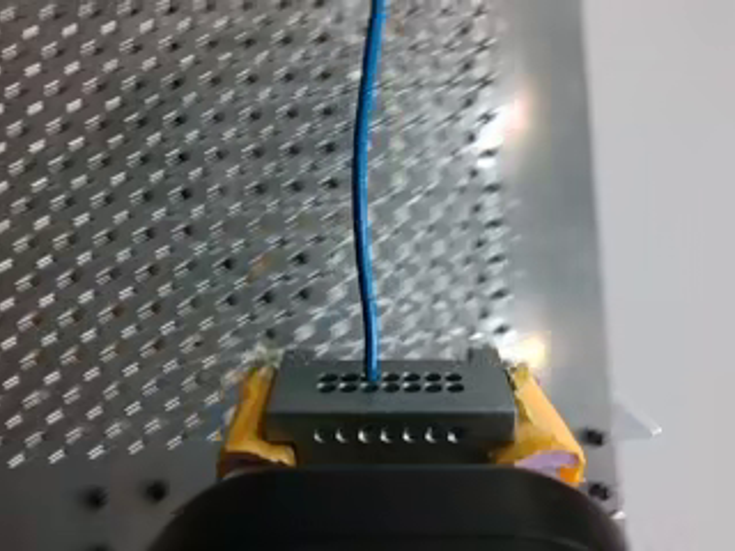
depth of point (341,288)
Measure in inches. 15.0 inches.
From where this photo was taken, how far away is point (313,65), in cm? 38.5 centimeters.
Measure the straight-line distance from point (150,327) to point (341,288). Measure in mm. 103 millimeters.
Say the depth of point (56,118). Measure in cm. 37.1 centimeters.
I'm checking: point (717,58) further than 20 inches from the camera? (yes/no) No.
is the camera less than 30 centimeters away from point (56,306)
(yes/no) No.
